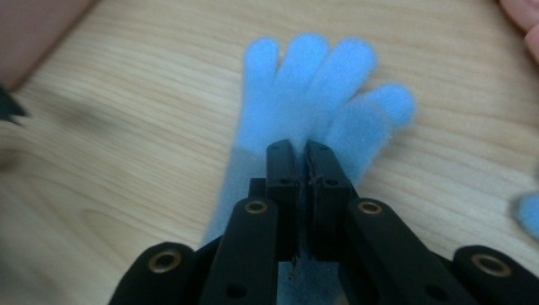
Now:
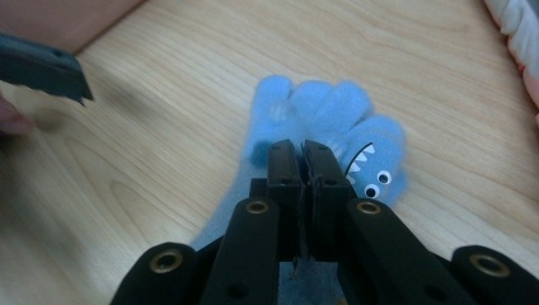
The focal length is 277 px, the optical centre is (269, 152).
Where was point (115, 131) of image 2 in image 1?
[77, 156]
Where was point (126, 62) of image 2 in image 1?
[77, 81]
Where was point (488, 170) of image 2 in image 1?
[486, 108]
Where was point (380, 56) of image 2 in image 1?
[345, 15]
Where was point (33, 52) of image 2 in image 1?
moved
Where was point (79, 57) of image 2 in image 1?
[24, 87]
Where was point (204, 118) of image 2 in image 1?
[170, 121]
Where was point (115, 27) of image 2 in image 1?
[58, 47]
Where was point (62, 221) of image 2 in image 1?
[35, 267]
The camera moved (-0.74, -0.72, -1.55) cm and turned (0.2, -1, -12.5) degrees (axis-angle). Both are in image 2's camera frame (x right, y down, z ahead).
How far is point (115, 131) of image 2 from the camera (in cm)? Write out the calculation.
Match in image 1: (77, 156)
Lens distortion: small
Without the rotation = (77, 156) rotated by (-0.2, 1, 12.5) degrees = (88, 116)
Parallax in x = 88 - 115 = -27 px
Pixels from centre = 88 - 269 = -181 px
Depth = (focal length · move right - pixels from centre · move ahead) / parallax = (277 · (-0.74) - (-181) · (-1.55)) / (-27) = (-204.98 - 280.55) / (-27) = -485.53 / (-27) = 18.0 cm
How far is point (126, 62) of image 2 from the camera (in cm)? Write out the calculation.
Match in image 1: (77, 81)
Lens distortion: small
Without the rotation = (77, 81) rotated by (-0.2, 1, 12.5) degrees = (104, 44)
Parallax in x = 104 - 126 = -22 px
Pixels from centre = 104 - 269 = -165 px
Depth = (focal length · move right - pixels from centre · move ahead) / parallax = (277 · (-0.74) - (-165) · (-1.55)) / (-22) = (-204.98 - 255.75) / (-22) = -460.73 / (-22) = 20.9 cm
